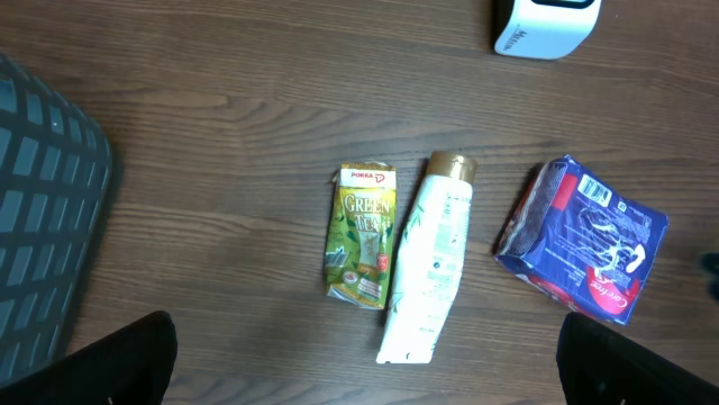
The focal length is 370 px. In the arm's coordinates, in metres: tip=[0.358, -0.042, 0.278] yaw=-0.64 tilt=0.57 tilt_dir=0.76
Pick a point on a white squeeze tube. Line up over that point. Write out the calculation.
White squeeze tube: at (433, 241)
Going straight down, the gripper lands at: (330, 267)
Gap right in the image ≈ 0.098 m
Gap up in the image ≈ 0.026 m
Image right, in the arm's axes = (cos(yaw), sin(yaw)) = (cos(-0.64), sin(-0.64)) = (0.802, -0.597)
Image up, in the arm's axes = (-sin(yaw), cos(yaw)) = (0.597, 0.802)
Move = gap right × image right + gap up × image up = 0.098 × (0.802, -0.597) + 0.026 × (0.597, 0.802) = (0.094, -0.038) m
Goal = tip + move = (0.358, -0.042) + (0.094, -0.038) = (0.452, -0.080) m
Length of the move = √(0.094² + (-0.038)²) = 0.101 m
Lined up to begin with (within 0.02 m)? 0.101 ≥ 0.02, so no
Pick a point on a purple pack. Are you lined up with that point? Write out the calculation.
Purple pack: at (582, 235)
Going straight down, the gripper lands at: (330, 267)
Gap right in the image ≈ 0.237 m
Gap up in the image ≈ 0.032 m
Image right, in the arm's axes = (cos(yaw), sin(yaw)) = (cos(-0.64), sin(-0.64)) = (0.802, -0.597)
Image up, in the arm's axes = (-sin(yaw), cos(yaw)) = (0.597, 0.802)
Move = gap right × image right + gap up × image up = 0.237 × (0.802, -0.597) + 0.032 × (0.597, 0.802) = (0.209, -0.116) m
Goal = tip + move = (0.358, -0.042) + (0.209, -0.116) = (0.567, -0.158) m
Length of the move = √(0.209² + (-0.116)²) = 0.239 m
Lined up (within 0.02 m)? 0.239 ≥ 0.02, so no
